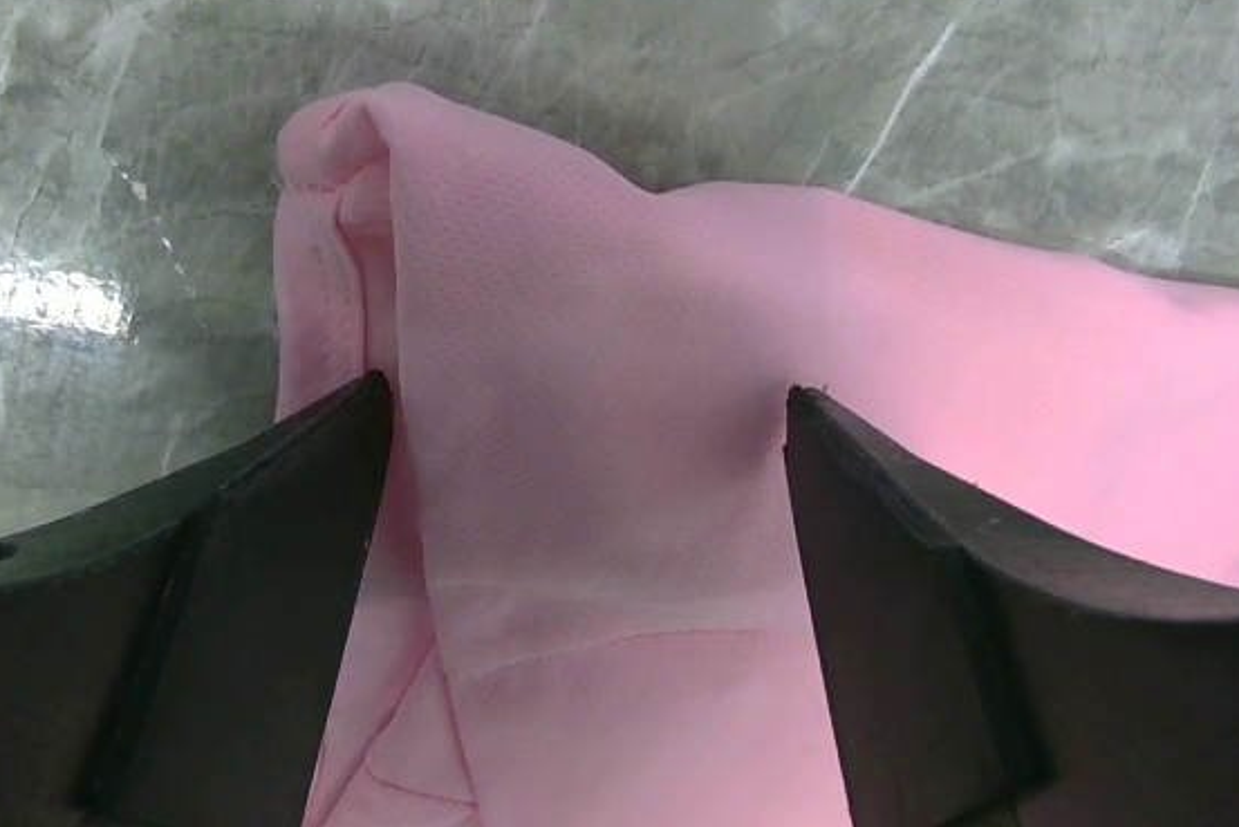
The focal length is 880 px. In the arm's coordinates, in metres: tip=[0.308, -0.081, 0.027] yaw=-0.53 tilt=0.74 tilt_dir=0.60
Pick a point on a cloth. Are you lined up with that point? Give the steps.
Cloth: at (581, 651)
Spot straight below the gripper: (584, 401)
Error right in the image ≈ 0.002 m
Error up in the image ≈ -0.053 m
Image right, in the arm's axes = (cos(yaw), sin(yaw)) = (cos(-0.53), sin(-0.53)) = (0.863, -0.506)
Image up, in the arm's axes = (-sin(yaw), cos(yaw)) = (0.506, 0.863)
Move = error right × image right + error up × image up = 0.002 × (0.863, -0.506) + (-0.053) × (0.506, 0.863) = (-0.025, -0.047) m
Target = tip + move = (0.308, -0.081) + (-0.025, -0.047) = (0.283, -0.128) m
Length of the move = √((-0.025)² + (-0.047)²) = 0.053 m
Lined up (within 0.02 m)? 0.053 ≥ 0.02, so no
